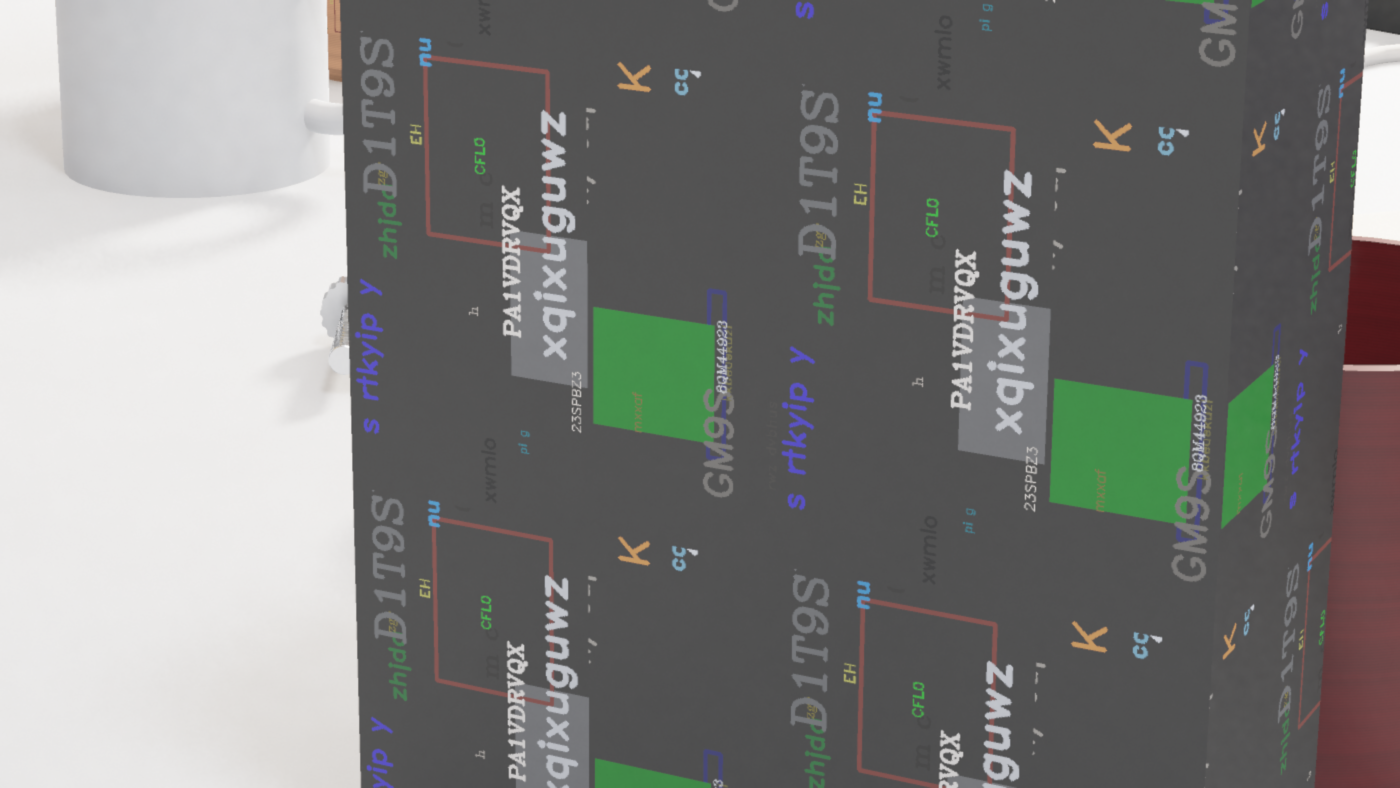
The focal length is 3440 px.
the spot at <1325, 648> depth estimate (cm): 60
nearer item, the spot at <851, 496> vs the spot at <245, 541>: spot at <851, 496>
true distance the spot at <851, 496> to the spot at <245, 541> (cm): 25
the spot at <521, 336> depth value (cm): 57
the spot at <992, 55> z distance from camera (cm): 52
